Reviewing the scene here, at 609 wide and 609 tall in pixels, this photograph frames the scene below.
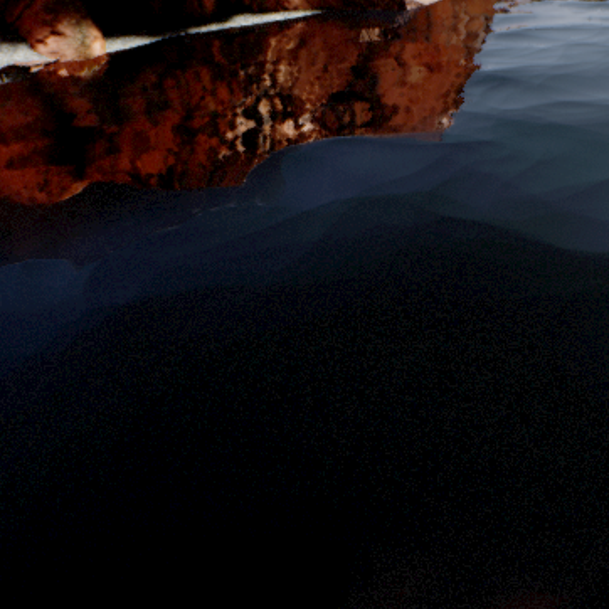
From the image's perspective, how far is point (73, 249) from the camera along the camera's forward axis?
45.3 ft

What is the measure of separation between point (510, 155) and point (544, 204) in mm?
3321

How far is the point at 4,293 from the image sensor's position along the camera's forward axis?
41.2 ft

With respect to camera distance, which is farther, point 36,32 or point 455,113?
point 36,32

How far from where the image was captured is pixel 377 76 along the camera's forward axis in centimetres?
2429

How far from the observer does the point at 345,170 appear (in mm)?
16071

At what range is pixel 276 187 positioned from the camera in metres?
15.6

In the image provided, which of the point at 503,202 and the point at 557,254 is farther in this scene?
the point at 503,202

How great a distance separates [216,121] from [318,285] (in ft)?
40.2

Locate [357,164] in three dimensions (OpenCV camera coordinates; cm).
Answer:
(169, -438, 1639)

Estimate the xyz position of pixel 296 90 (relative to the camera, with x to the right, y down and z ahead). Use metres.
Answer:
(-0.26, -9.53, 23.53)

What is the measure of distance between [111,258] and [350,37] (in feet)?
82.3

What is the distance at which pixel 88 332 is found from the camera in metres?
11.0

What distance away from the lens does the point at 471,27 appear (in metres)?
31.5

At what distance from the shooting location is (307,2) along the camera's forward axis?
40.4m

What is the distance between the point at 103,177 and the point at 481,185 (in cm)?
1157

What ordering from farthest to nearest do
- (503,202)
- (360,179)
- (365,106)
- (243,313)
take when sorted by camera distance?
(365,106)
(360,179)
(503,202)
(243,313)

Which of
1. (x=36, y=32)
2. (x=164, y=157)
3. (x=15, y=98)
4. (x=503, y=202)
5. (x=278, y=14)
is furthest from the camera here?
(x=278, y=14)

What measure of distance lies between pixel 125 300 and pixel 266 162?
7515mm

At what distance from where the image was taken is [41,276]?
510 inches

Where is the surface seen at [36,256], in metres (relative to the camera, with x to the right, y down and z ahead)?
(-6.40, -1.21, 13.76)

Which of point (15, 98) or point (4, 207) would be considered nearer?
point (4, 207)

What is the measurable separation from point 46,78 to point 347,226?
24.0m
